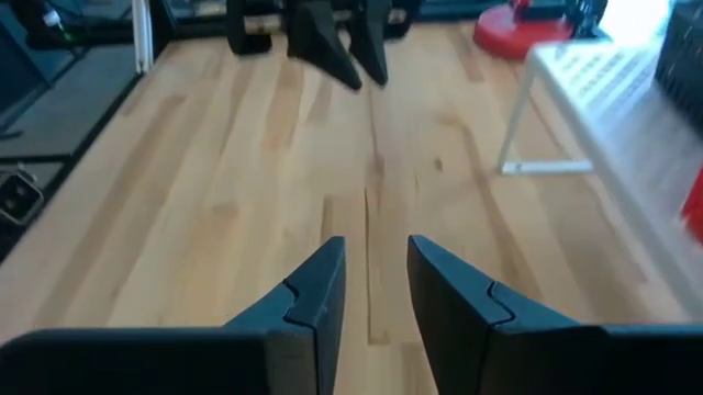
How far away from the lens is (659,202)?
184mm

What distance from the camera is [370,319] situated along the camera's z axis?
11.51 inches

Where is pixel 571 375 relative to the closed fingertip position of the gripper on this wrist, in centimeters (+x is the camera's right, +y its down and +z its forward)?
(1.6, 0.3, -6.7)

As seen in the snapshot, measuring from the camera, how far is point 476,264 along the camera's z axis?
1.044 ft

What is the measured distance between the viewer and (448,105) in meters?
0.474

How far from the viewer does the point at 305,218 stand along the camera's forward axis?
1.199 feet

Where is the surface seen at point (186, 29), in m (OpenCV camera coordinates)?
(-0.304, -0.312, 0.664)

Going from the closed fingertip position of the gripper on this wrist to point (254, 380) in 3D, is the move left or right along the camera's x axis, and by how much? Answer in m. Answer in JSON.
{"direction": "left", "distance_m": 0.020}

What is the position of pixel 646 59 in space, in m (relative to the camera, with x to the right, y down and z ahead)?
(0.230, -0.105, 0.273)

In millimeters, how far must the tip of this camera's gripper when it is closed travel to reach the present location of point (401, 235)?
239

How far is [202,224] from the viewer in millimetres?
370

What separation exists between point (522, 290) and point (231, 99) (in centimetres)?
44.9

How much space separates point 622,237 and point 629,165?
0.535ft

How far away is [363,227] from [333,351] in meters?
0.277

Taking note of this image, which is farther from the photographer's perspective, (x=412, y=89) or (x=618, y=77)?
(x=412, y=89)

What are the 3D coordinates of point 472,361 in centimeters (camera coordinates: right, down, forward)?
(2.3, 3.1, 6.6)

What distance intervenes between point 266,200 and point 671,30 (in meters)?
0.351

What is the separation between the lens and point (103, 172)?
1.426 feet

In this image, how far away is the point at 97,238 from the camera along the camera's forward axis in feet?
1.203

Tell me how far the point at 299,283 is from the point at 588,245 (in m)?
0.340

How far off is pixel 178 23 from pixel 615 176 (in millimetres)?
730

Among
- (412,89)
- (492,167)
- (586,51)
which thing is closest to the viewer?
(586,51)

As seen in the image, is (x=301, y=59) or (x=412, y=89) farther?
(x=412, y=89)

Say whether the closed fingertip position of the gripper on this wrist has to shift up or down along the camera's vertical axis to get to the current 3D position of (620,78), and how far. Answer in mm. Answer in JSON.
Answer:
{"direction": "up", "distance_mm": 104}

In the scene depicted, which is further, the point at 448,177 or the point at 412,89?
the point at 412,89

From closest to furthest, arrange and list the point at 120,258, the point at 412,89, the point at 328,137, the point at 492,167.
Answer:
1. the point at 120,258
2. the point at 492,167
3. the point at 328,137
4. the point at 412,89

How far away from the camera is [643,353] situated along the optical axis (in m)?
0.035
